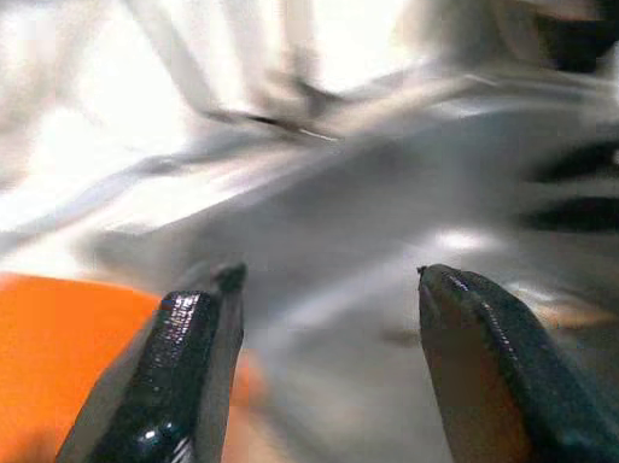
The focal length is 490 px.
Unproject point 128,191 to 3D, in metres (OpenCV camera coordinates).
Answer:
(-0.171, -0.037, 0.450)

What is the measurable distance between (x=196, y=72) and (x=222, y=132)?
66 mm

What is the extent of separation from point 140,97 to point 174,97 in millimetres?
35

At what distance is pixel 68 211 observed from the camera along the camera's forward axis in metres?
0.43

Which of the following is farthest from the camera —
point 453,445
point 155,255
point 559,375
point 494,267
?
point 494,267

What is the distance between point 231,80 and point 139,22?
0.11 m

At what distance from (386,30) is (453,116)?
6.25 inches

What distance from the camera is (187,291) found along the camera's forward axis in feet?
0.26

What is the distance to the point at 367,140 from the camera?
20.48 inches

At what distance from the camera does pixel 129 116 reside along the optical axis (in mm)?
459

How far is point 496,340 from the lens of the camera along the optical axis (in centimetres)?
7.0

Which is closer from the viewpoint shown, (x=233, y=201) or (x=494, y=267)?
(x=233, y=201)

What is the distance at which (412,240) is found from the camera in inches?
23.49

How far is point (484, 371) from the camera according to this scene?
0.233 feet

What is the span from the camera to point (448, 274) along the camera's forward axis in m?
0.09

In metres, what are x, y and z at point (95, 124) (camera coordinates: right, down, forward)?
(-0.198, -0.098, 0.442)

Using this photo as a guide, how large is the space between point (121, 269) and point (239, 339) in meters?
0.28

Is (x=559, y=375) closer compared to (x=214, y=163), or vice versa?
(x=559, y=375)

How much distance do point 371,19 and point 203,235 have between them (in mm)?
376

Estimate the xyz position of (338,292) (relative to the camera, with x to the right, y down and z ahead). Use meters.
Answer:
(0.031, 0.069, 0.538)

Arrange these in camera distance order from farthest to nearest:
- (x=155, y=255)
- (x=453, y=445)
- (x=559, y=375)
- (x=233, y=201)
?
1. (x=233, y=201)
2. (x=155, y=255)
3. (x=453, y=445)
4. (x=559, y=375)

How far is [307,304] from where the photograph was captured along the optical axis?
51.6cm

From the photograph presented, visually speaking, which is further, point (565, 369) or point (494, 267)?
point (494, 267)
